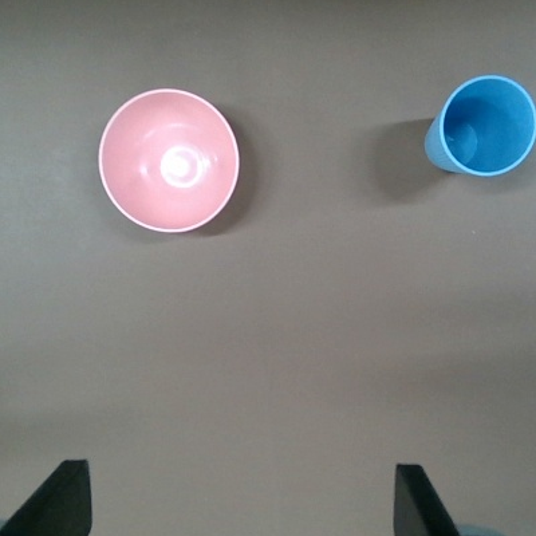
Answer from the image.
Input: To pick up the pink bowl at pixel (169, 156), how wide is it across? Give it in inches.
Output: 5.4
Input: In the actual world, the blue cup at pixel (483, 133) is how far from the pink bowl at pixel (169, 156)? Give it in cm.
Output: 32.2
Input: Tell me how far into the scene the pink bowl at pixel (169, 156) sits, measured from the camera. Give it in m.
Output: 0.537
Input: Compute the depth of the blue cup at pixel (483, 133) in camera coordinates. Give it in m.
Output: 0.524
